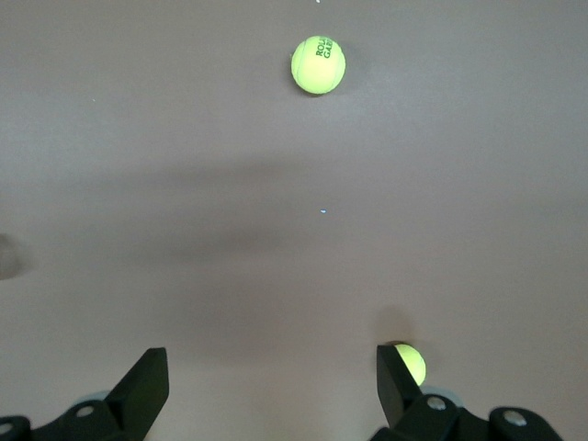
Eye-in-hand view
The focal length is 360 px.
The width across the tennis ball at 317,59 works out to 6.6 centimeters.
The depth of the tennis ball at 317,59 is 42.4 centimeters.
